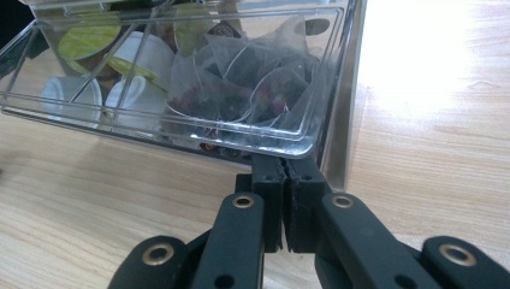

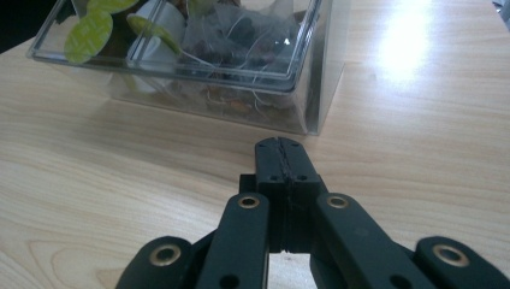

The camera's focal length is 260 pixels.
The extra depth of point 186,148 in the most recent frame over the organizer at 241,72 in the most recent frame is 7.6 cm.
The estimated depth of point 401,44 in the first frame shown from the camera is 28.6 cm.
